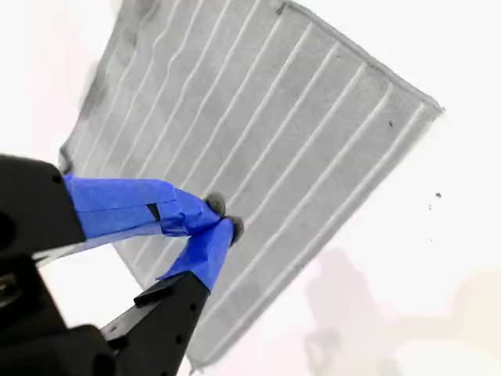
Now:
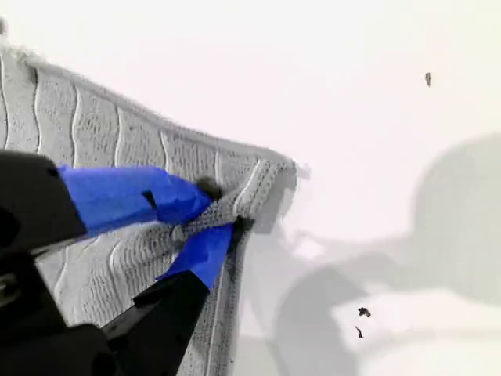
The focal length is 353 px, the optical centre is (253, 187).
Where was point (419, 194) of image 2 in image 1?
out of view
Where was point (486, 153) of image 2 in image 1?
out of view
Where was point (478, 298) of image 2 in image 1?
out of view
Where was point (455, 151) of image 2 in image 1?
out of view
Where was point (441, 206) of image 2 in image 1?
out of view
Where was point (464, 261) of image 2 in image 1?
out of view
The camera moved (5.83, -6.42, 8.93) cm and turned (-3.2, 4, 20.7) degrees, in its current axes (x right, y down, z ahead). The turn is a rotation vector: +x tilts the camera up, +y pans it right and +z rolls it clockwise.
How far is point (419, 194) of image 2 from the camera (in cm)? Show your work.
Same point in image 1: out of view, so can't triangulate
Depth ≈ 11.3 cm
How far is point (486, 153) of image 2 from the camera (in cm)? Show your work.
Same point in image 1: out of view, so can't triangulate
Depth ≈ 10.2 cm
